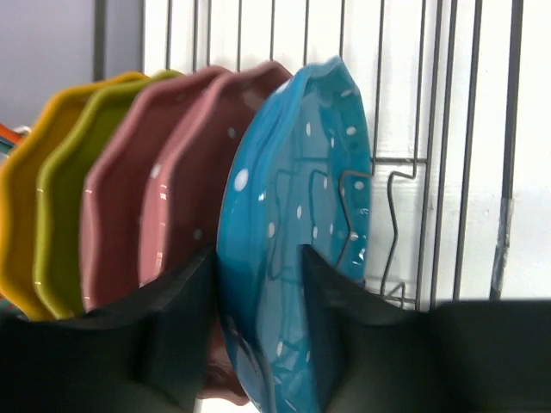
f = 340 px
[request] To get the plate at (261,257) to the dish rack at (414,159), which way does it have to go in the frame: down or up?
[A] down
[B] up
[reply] B
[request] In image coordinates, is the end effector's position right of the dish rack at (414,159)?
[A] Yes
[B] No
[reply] B
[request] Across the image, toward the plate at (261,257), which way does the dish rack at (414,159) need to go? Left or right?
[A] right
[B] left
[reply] B
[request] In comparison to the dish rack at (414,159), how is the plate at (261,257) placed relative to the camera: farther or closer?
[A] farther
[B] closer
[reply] B
